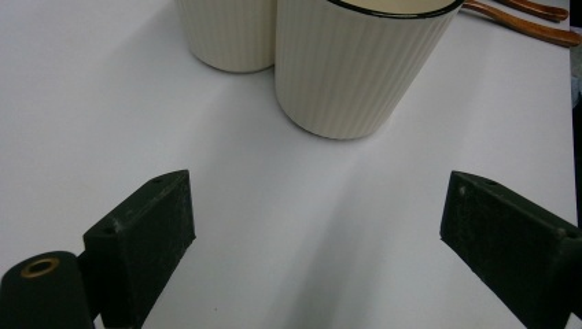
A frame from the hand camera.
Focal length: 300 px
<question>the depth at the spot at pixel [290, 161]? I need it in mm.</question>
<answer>192 millimetres.</answer>
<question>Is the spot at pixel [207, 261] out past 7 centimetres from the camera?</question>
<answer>Yes.</answer>
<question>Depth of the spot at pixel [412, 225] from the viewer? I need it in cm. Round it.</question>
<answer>18 centimetres.</answer>
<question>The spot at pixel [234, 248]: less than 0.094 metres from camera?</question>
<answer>No.</answer>
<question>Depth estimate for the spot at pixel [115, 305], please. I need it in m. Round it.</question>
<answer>0.06 metres.</answer>
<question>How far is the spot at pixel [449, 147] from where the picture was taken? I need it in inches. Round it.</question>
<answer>8 inches.</answer>
